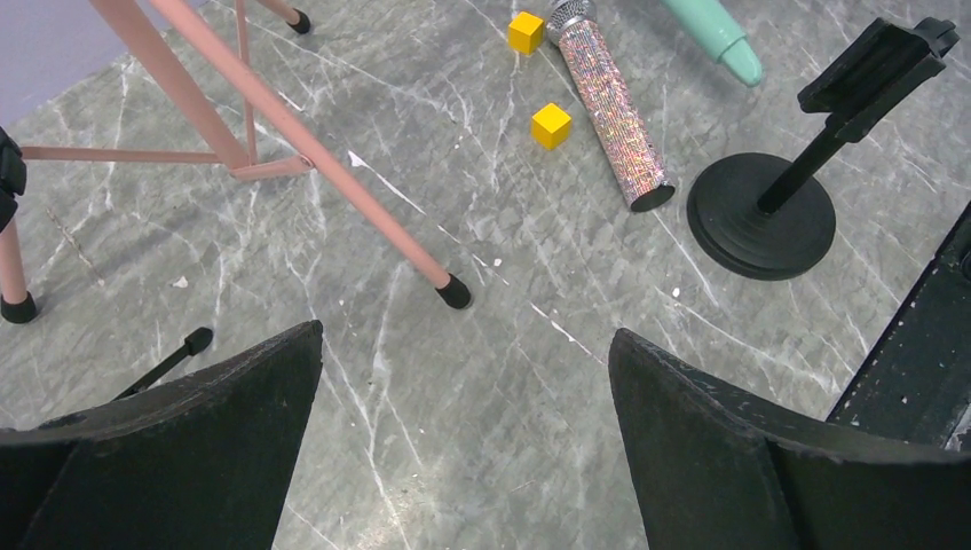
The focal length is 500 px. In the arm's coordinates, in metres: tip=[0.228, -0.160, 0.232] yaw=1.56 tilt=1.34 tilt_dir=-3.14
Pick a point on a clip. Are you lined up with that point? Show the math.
Clip: pixel (876, 63)
Where the gripper would land, going straight down: (485, 440)
Error right in the image ≈ 0.192 m
Error up in the image ≈ 0.150 m
Image right, in the arm's axes = (cos(yaw), sin(yaw)) = (cos(1.56), sin(1.56)) = (0.011, 1.000)
Image up, in the arm's axes = (-sin(yaw), cos(yaw)) = (-1.000, 0.011)
Move = error right × image right + error up × image up = 0.192 × (0.011, 1.000) + 0.150 × (-1.000, 0.011) = (-0.148, 0.194) m
Goal = tip + move = (0.228, -0.160) + (-0.148, 0.194) = (0.080, 0.034) m
Distance to move = √((-0.148)² + 0.194²) = 0.244 m
Lined up (within 0.02 m)? 0.244 ≥ 0.02, so no
